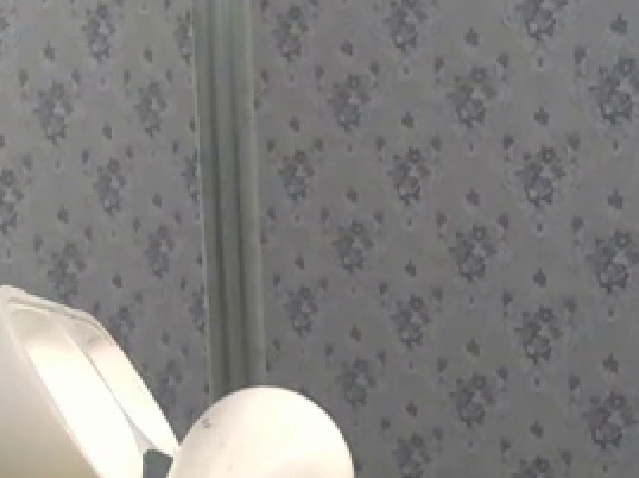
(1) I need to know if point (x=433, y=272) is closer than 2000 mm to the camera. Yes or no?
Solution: Yes.
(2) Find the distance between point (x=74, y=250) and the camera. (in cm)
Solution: Its depth is about 76.3 cm.
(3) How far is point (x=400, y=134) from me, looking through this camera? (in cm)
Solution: Estimated at 84.3 cm.
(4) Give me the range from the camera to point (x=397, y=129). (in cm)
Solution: 84.2 cm.
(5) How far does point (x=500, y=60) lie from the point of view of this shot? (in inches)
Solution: Maybe 31.0 in.
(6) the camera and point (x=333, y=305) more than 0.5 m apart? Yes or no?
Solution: Yes.
